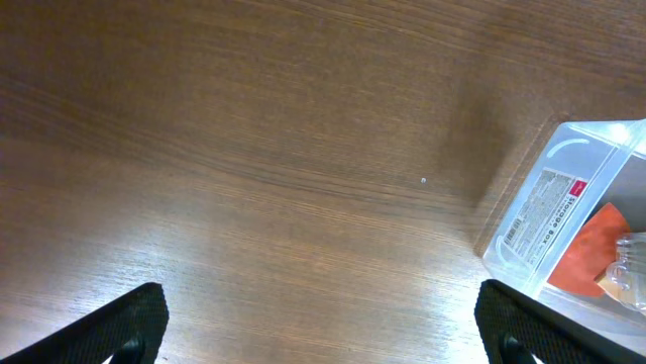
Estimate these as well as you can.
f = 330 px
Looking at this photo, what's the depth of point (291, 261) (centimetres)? 35.5
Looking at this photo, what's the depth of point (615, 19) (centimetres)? 29.0
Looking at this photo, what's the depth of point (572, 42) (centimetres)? 29.5
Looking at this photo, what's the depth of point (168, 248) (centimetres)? 35.6
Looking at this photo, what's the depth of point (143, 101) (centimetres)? 31.9
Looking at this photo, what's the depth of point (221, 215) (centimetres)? 34.5
